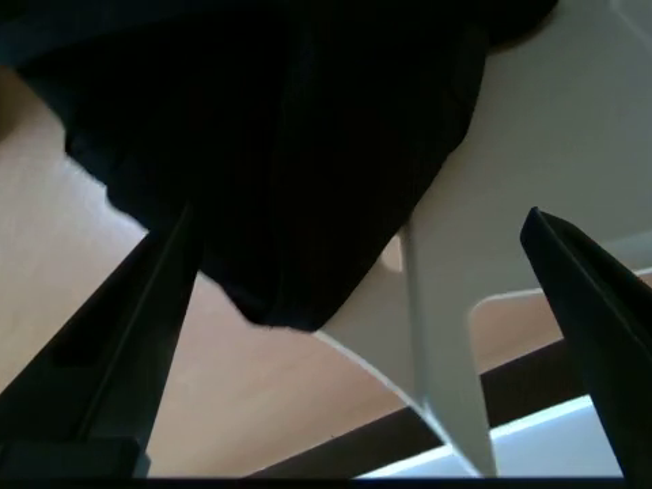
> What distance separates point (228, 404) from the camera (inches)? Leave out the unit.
32.9
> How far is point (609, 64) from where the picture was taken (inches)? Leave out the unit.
10.9
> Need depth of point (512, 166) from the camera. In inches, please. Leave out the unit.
9.9
